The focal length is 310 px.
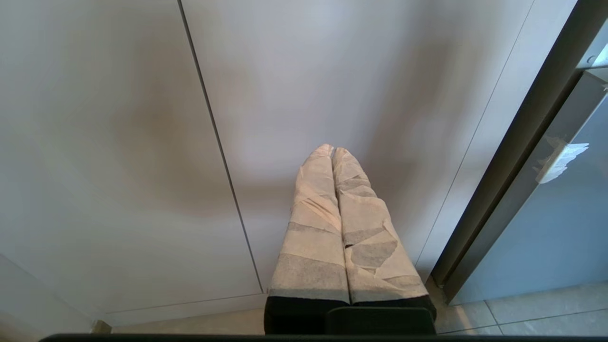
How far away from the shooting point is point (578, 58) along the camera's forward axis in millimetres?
476

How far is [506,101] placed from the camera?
54.0 cm

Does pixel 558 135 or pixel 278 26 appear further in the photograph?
pixel 558 135

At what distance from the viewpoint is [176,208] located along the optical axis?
2.011 feet

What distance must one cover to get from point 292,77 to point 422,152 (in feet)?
0.995

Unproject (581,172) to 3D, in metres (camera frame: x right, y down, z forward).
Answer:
(0.508, -0.004, 0.565)

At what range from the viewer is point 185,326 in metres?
0.994

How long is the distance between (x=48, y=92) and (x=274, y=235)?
487mm

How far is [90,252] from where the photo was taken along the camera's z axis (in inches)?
26.66

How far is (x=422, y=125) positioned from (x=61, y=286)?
35.41 inches

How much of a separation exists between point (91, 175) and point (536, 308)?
129.0 centimetres

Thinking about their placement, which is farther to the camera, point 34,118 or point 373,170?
point 373,170

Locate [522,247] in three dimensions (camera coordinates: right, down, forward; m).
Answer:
(0.540, 0.178, 0.762)

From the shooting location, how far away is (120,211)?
59.5cm

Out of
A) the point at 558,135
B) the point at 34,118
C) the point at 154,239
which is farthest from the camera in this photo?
the point at 154,239

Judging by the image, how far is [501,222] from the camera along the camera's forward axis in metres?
0.689

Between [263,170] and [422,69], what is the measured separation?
0.312 metres

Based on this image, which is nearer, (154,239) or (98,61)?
(98,61)

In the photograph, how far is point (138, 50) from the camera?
39.1 cm

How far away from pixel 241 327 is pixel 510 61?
3.199 feet

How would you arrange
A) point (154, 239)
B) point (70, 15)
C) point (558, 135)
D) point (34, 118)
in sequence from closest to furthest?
point (70, 15)
point (34, 118)
point (558, 135)
point (154, 239)

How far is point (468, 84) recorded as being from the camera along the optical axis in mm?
502

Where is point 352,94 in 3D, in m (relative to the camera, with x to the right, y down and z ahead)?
(0.077, -0.125, 0.483)
